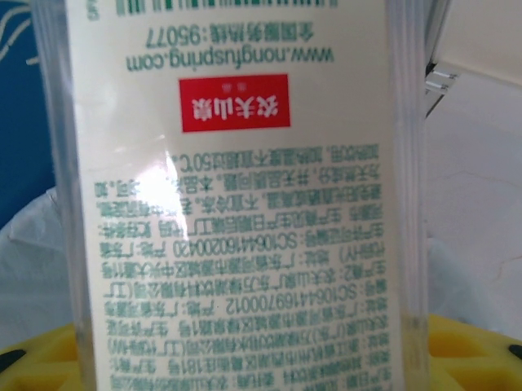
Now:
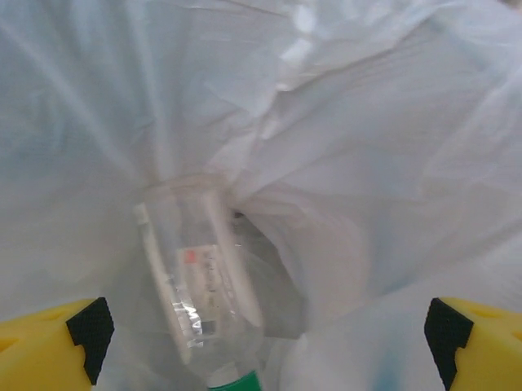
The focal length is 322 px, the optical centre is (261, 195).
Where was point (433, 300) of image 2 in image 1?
on the gripper
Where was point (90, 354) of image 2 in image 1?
on the gripper
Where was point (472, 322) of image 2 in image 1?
on the gripper
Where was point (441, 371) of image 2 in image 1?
on the gripper
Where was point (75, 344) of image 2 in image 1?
on the gripper
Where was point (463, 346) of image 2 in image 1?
on the gripper
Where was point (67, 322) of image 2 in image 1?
on the gripper
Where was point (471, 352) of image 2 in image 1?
on the gripper
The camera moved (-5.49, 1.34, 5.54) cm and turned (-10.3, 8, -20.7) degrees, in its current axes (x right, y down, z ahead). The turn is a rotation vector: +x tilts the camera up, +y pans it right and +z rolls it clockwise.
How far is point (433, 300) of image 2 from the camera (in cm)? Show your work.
Same point in image 1: it moves with the camera, so can't triangulate
Depth by eye ≈ 9.1 cm
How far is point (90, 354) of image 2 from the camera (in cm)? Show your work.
Same point in image 1: it moves with the camera, so can't triangulate
Depth by eye ≈ 8.5 cm
